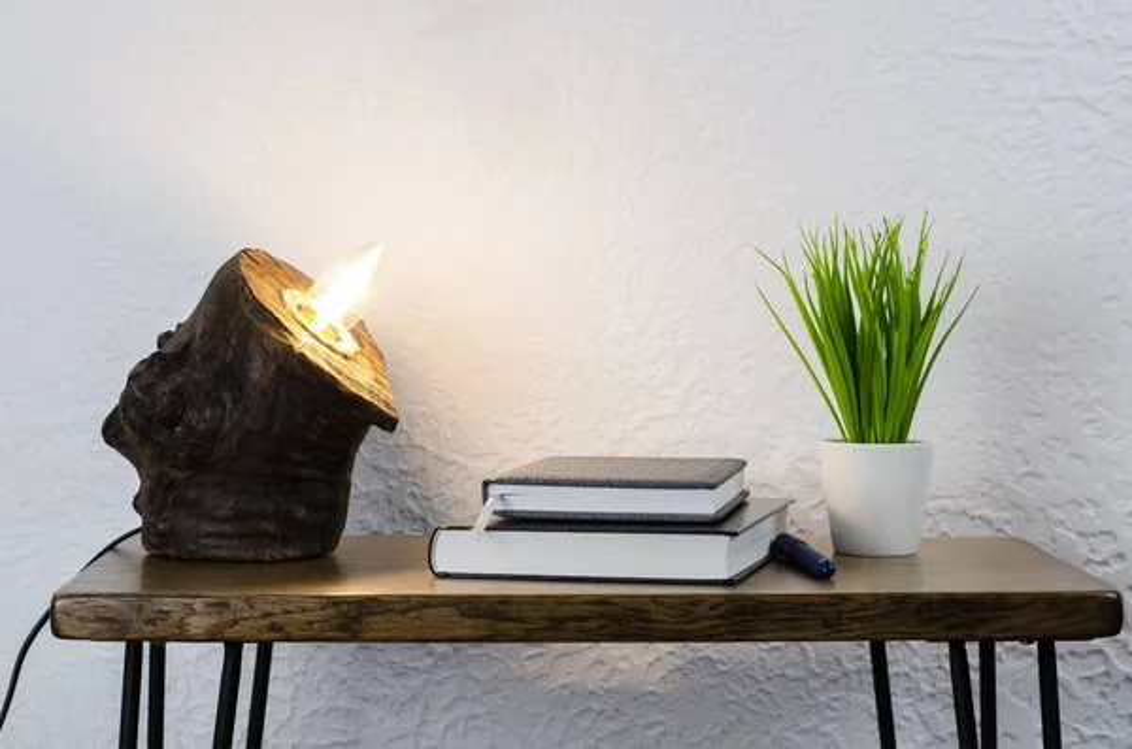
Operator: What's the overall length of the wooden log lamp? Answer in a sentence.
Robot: Tip to tip, the wooden log lamp measures about 31 centimetres.
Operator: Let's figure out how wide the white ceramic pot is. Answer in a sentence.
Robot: The physical width of the white ceramic pot comes out to 10 centimetres.
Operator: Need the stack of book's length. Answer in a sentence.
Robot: Measured along its longest side, the stack of book is about 29 centimetres.
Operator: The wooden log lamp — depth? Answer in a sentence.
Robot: In camera coordinates, the wooden log lamp has a depth of 182 centimetres.
